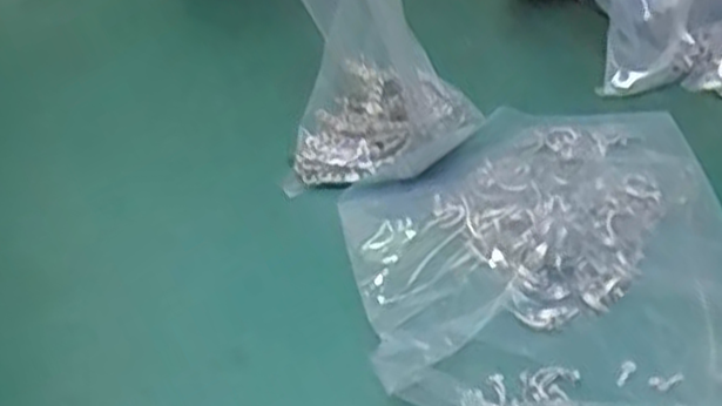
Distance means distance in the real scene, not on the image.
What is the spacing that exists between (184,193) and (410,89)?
147 mm

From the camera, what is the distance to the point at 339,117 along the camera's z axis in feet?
1.852

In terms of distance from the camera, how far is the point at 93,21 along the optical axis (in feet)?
2.278

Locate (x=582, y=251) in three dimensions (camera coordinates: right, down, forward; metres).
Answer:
(0.120, 0.026, 0.499)

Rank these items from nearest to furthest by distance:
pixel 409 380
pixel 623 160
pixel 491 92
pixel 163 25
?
pixel 409 380, pixel 623 160, pixel 491 92, pixel 163 25

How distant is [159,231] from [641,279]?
26.7 centimetres

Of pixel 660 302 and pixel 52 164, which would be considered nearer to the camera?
pixel 660 302

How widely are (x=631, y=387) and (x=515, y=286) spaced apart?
7.6cm

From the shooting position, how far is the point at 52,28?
67.9cm

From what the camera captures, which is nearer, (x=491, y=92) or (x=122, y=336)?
(x=122, y=336)

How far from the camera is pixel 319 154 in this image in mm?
552

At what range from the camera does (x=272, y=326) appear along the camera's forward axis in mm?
463

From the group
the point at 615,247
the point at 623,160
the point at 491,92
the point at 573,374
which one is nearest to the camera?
the point at 573,374

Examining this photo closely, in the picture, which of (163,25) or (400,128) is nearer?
(400,128)

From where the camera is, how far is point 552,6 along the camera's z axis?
28.59 inches

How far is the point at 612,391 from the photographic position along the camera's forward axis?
0.446 m

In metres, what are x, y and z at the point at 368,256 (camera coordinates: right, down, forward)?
(0.004, 0.027, 0.473)

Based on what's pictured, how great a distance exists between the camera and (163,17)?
0.708 meters

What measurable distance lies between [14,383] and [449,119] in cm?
28.1

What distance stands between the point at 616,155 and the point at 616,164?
0.013m

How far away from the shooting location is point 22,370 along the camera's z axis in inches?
17.66

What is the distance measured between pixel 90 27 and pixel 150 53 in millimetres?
56

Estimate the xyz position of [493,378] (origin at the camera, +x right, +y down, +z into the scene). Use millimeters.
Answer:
(64, 84, 444)
